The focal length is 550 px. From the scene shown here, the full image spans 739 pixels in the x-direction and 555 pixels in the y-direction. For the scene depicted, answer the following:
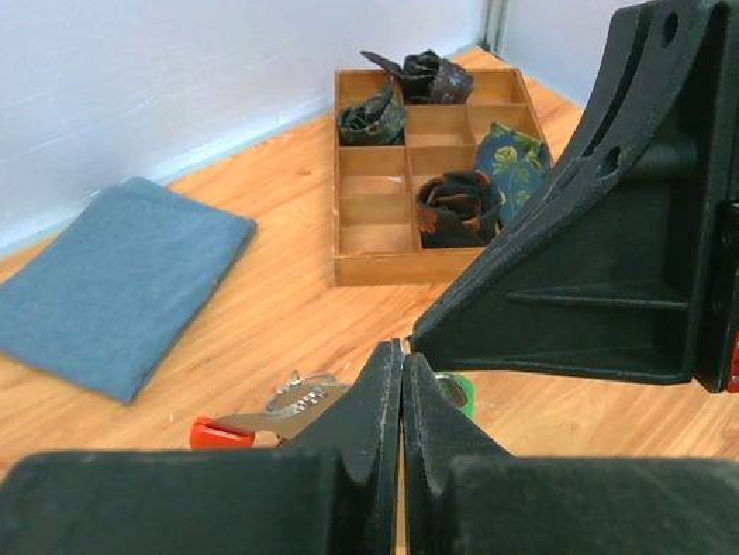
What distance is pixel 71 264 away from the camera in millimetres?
603

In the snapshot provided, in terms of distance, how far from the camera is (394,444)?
0.089m

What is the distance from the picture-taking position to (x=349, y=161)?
0.678m

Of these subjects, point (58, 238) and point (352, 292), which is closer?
point (352, 292)

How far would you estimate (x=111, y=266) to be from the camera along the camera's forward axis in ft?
1.964

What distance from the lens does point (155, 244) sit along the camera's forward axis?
24.09 inches

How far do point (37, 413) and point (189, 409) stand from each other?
5.40 inches

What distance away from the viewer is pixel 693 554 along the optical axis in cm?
3.0

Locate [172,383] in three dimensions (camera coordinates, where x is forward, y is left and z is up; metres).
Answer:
(0.525, 0.185, -0.100)

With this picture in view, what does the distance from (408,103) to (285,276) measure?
30.1 cm

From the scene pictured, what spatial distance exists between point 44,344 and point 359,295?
30.6 cm

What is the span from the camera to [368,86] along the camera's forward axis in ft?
2.524

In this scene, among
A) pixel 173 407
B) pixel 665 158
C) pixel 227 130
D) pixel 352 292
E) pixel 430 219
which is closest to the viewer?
pixel 665 158

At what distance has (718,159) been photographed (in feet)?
0.413

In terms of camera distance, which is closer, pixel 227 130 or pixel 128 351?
pixel 128 351

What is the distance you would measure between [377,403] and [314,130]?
2.317ft

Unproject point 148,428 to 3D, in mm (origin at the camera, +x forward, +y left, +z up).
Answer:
(497, 197, -135)

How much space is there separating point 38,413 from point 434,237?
405 millimetres

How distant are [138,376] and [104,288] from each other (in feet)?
0.397

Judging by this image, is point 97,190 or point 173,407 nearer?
point 173,407

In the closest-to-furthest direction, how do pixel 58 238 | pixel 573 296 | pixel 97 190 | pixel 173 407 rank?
pixel 573 296 < pixel 173 407 < pixel 58 238 < pixel 97 190

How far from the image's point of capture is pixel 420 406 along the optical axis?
10.0 centimetres

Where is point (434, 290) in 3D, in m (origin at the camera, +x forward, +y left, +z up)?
(0.586, -0.070, -0.015)
